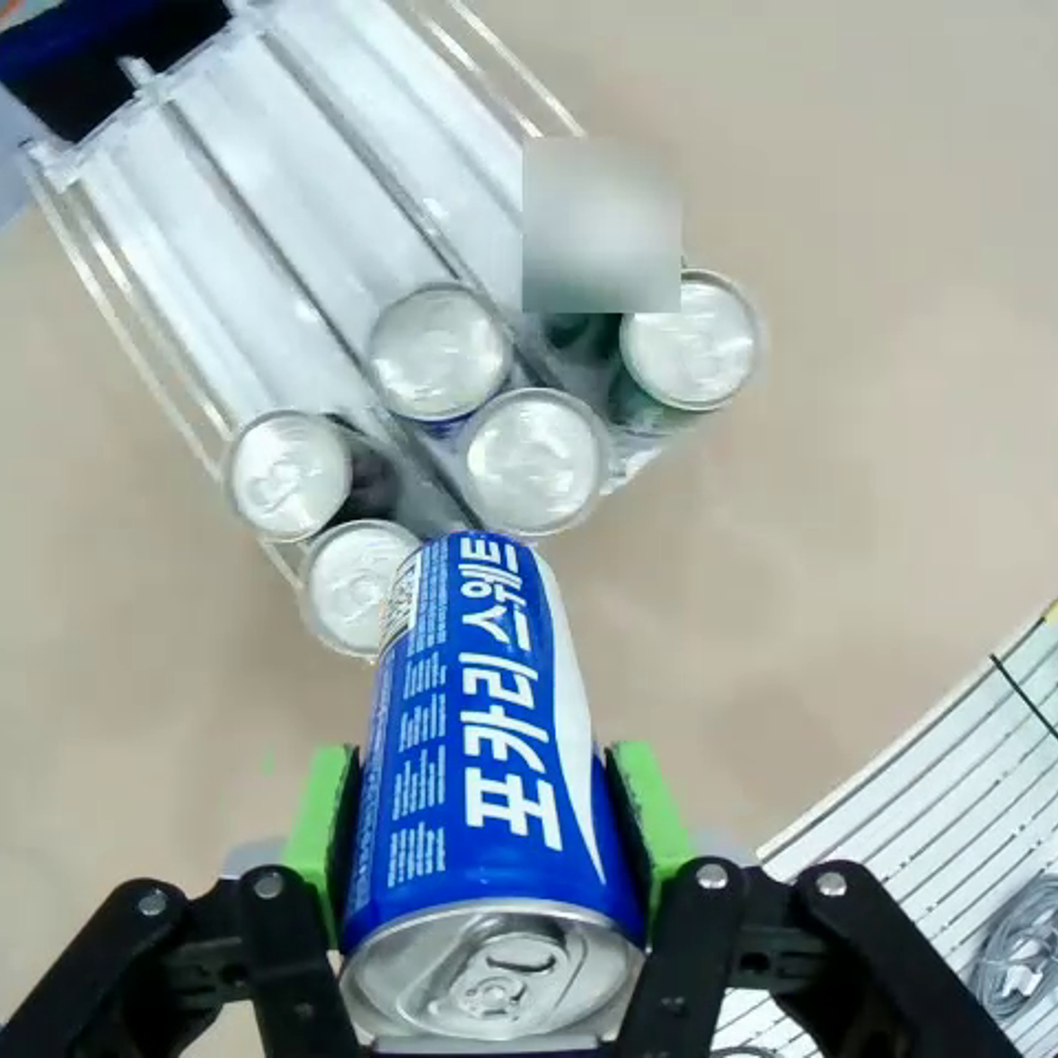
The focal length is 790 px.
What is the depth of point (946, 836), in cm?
54.1
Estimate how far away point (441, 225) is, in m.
0.410
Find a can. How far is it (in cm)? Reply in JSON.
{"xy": [492, 915], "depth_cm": 9.7}
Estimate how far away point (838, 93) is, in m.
0.400
